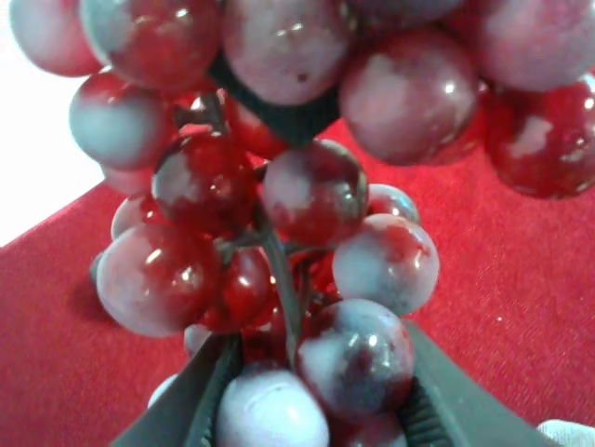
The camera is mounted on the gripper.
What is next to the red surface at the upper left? A bright white area is next to the red surface at the upper left.
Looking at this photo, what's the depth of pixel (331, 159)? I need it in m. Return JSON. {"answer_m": 0.093}
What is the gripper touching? The gripper is touching a bunch of shiny red grapes.
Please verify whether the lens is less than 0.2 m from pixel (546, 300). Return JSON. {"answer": false}
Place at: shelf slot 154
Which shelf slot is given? The given shelf slot is 154.
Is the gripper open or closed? The gripper is partly open, with a gap between its fingers.
